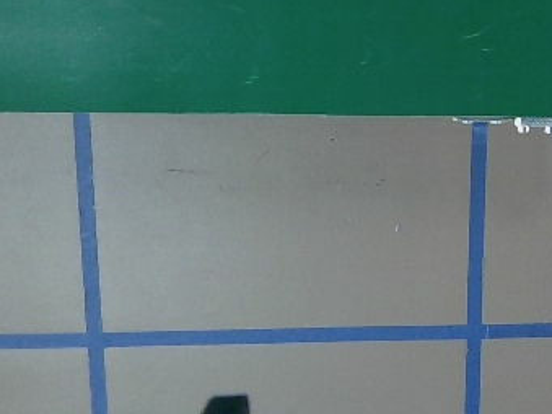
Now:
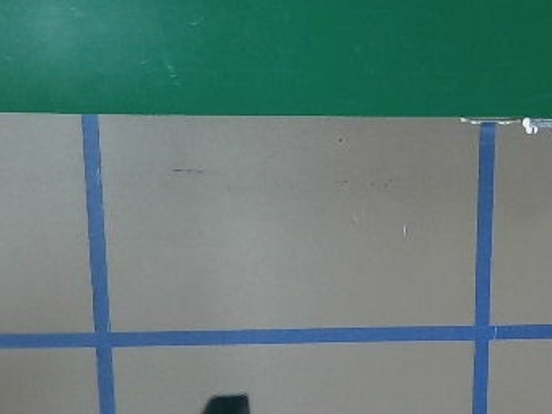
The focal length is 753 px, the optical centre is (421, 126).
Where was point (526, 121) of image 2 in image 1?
[518, 120]
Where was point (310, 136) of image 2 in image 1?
[302, 135]
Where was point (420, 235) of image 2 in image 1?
[413, 234]
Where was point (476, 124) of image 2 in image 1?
[468, 124]
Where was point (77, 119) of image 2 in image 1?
[68, 119]
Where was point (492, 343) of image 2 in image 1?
[485, 342]
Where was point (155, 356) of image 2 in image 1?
[147, 356]
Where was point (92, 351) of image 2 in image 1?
[84, 351]
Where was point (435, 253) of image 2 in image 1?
[428, 252]
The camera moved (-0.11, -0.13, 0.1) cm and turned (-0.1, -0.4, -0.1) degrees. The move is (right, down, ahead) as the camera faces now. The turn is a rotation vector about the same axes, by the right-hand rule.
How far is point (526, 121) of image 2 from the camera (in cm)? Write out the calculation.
In image 1: (518, 120)
Lens distortion: small
Without the rotation = (518, 120) rotated by (0.1, 0.4, 0.1) degrees = (523, 119)
Disparity in x = 523 - 526 = -3 px, too small to triangulate
Depth ≈ 40.8 cm
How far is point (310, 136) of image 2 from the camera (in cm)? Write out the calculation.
In image 1: (302, 135)
Lens distortion: small
Without the rotation = (302, 135) rotated by (0.1, 0.4, 0.1) degrees = (307, 133)
Disparity in x = 307 - 310 = -3 px, too small to triangulate
Depth ≈ 46.7 cm
